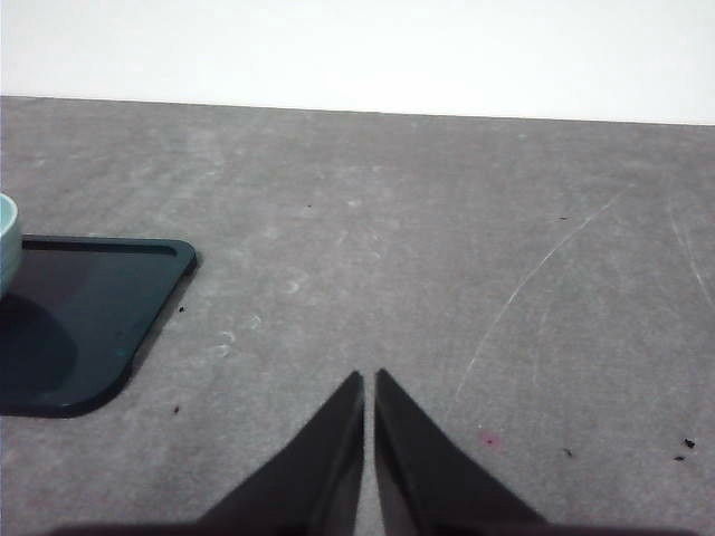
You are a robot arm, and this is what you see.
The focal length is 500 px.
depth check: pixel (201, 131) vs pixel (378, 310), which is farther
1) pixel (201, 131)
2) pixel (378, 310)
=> 1
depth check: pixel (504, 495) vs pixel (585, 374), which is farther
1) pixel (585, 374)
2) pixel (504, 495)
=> 1
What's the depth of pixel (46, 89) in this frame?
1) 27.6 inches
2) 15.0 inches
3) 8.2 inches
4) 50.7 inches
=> 1
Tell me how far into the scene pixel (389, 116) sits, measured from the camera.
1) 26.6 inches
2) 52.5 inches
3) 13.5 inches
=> 1
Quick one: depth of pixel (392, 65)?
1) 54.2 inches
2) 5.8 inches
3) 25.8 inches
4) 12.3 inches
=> 3
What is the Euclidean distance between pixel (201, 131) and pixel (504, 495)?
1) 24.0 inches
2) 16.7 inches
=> 1
